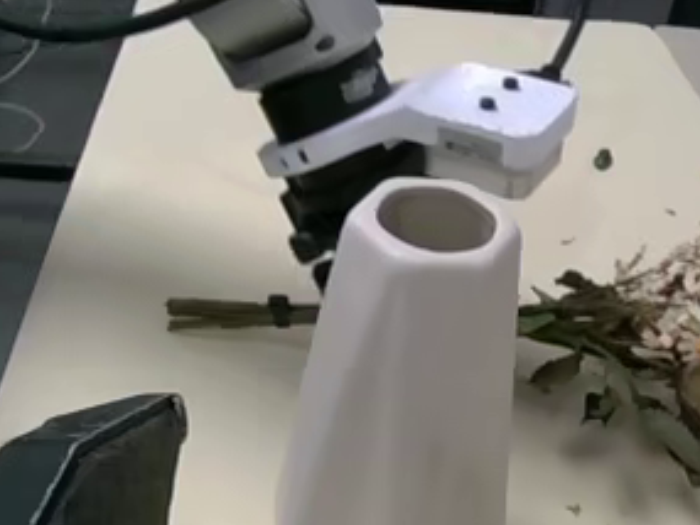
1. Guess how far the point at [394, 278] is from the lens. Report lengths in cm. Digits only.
23
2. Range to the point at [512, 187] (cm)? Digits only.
34
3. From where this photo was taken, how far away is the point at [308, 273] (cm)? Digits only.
48
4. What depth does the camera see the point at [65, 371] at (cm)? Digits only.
41
